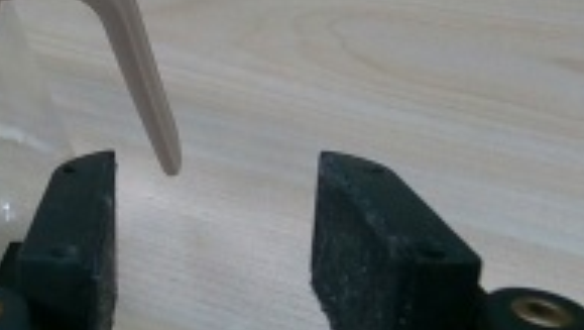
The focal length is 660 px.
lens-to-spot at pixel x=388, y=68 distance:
22.4cm
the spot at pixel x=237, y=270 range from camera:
17.8cm
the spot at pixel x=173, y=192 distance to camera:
19.4cm
